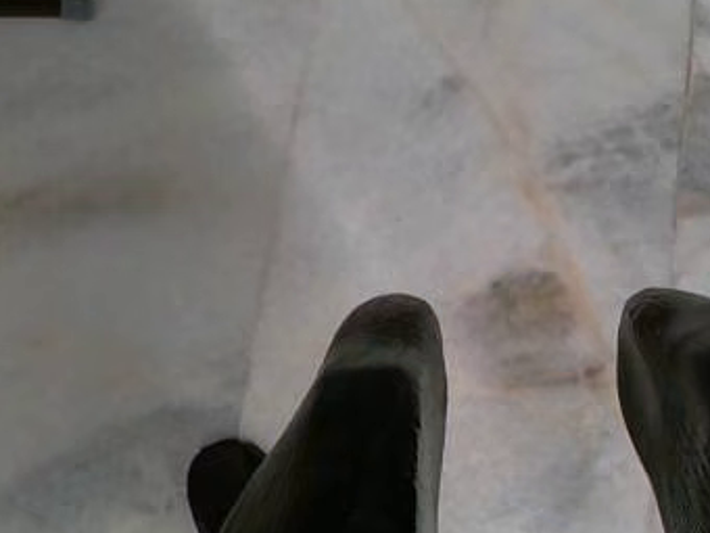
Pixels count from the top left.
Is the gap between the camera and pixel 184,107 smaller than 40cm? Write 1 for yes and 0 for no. 0
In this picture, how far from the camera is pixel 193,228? It's 0.705m away.
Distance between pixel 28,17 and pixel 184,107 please Roughly 0.157m in a straight line.
